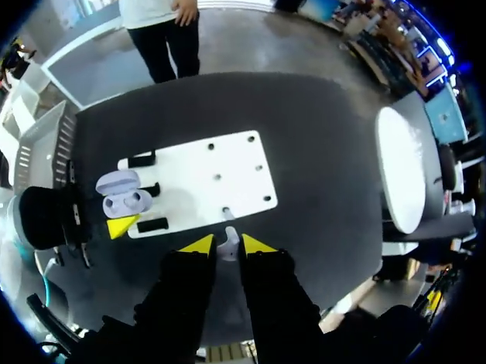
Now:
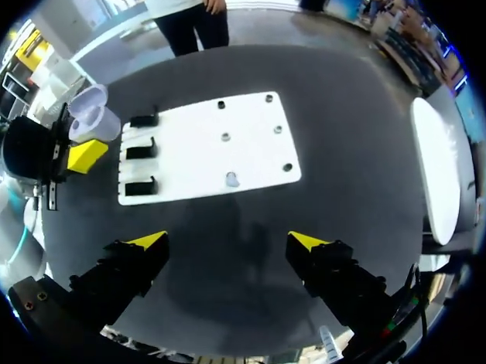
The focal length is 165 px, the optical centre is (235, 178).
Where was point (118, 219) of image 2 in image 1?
[129, 250]
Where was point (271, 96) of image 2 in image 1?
[252, 137]
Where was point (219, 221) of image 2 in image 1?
[219, 242]
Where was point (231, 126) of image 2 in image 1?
[221, 166]
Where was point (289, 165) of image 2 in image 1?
[268, 197]
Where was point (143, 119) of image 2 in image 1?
[142, 160]
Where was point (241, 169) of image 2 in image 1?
[232, 203]
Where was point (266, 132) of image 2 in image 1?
[250, 170]
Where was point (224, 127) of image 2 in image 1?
[216, 167]
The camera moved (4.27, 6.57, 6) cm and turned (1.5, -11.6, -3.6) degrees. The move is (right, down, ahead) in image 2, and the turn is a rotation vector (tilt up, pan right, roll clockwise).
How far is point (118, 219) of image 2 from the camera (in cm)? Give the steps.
In image 1: (129, 250)
Lens distortion: too large to triangulate
Depth ≈ 22.9 cm
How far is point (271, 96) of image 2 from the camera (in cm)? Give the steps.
In image 1: (252, 137)
Lens distortion: too large to triangulate
Depth ≈ 24.2 cm
